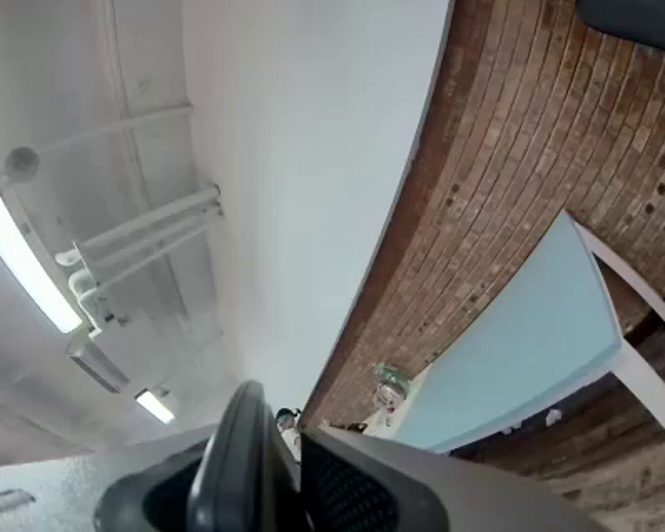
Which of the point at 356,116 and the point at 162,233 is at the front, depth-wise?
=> the point at 356,116
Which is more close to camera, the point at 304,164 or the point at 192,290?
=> the point at 304,164
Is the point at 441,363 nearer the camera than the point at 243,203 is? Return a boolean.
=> true
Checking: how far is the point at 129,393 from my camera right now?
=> 237 centimeters
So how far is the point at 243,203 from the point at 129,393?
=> 297 centimeters
